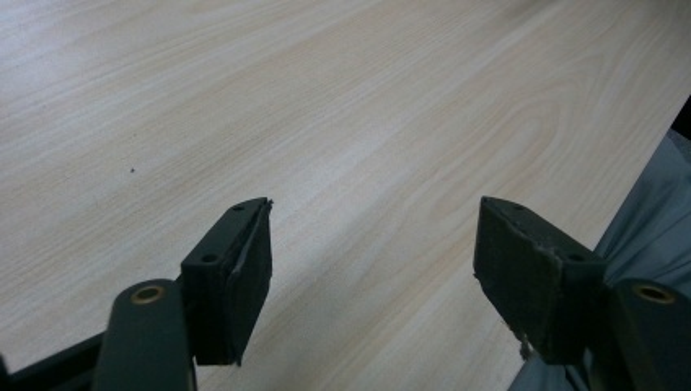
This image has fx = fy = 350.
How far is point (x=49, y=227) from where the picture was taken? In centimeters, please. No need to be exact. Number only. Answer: 13
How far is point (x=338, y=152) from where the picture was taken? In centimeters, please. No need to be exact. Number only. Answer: 17
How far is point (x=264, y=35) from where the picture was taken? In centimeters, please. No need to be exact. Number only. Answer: 20
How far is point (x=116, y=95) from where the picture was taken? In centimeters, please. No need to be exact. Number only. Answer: 16
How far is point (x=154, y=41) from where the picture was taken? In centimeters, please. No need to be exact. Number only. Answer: 19
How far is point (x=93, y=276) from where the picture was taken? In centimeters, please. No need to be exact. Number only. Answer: 12
